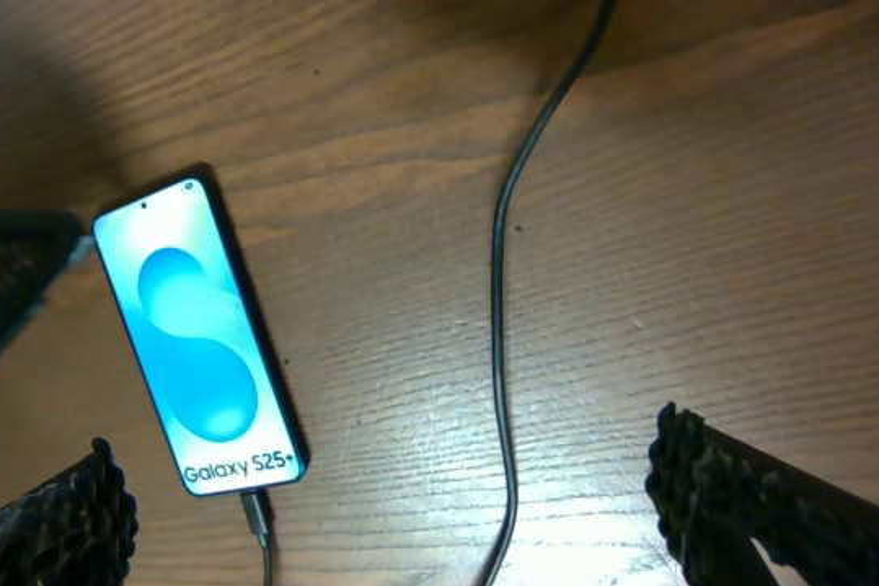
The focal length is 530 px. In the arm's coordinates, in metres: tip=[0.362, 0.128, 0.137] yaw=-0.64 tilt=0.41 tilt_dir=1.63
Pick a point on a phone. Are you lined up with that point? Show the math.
Phone: pixel (165, 235)
Where the gripper would land: (462, 334)
Error right in the image ≈ -0.143 m
Error up in the image ≈ 0.042 m
Image right, in the arm's axes = (cos(yaw), sin(yaw)) = (cos(-0.64), sin(-0.64)) = (0.802, -0.597)
Image up, in the arm's axes = (-sin(yaw), cos(yaw)) = (0.597, 0.802)
Move = error right × image right + error up × image up = -0.143 × (0.802, -0.597) + 0.042 × (0.597, 0.802) = (-0.090, 0.119) m
Goal = tip + move = (0.362, 0.128) + (-0.090, 0.119) = (0.272, 0.247) m
Distance to move = √((-0.090)² + 0.119²) = 0.149 m
Lined up (within 0.02 m)? 0.149 ≥ 0.02, so no
